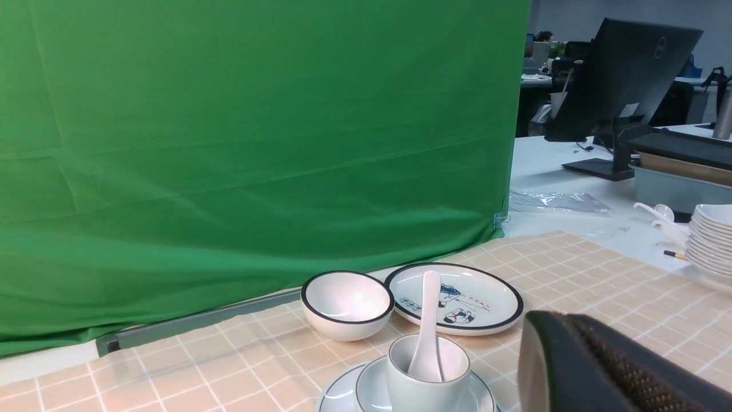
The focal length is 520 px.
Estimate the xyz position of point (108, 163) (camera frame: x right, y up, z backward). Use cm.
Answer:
(-28.3, 5.4, -56.8)

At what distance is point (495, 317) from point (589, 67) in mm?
855

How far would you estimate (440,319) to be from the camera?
2.230ft

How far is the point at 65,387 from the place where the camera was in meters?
0.519

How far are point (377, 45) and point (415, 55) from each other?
0.221 ft

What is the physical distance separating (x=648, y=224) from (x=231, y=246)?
0.892 metres

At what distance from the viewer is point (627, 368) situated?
0.091 m

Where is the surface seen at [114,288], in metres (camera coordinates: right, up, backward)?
(-0.294, -0.088, -0.603)

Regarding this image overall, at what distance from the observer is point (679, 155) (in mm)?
1170

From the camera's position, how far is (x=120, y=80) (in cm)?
55.0

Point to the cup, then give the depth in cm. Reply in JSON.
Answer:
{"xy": [426, 377], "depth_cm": 47.1}

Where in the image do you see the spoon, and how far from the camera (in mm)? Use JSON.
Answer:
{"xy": [426, 320], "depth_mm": 481}

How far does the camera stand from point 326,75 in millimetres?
677

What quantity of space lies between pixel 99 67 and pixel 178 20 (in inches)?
3.79

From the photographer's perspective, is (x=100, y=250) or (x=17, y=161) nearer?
(x=17, y=161)

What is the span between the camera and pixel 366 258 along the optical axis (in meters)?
0.805

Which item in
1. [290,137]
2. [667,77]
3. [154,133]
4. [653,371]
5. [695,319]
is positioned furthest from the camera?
[667,77]

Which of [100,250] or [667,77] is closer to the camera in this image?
[100,250]

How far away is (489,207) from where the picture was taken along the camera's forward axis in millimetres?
935
